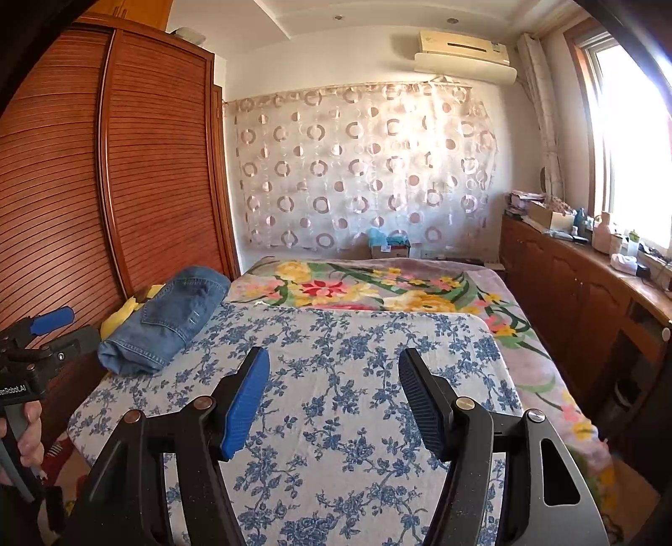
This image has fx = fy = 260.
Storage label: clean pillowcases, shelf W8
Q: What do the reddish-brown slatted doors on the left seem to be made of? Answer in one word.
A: Wood
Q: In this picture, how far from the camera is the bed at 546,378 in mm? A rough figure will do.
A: 586 mm
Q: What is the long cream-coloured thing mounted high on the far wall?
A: It is an air conditioner.
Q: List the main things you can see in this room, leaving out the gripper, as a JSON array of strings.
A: ["bed", "blue-flowered sheet", "colourful floral bedding", "folded denim item", "wardrobe", "curtain with circles", "air conditioner", "window", "wooden cabinet"]
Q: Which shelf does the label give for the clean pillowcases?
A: Shelf W8
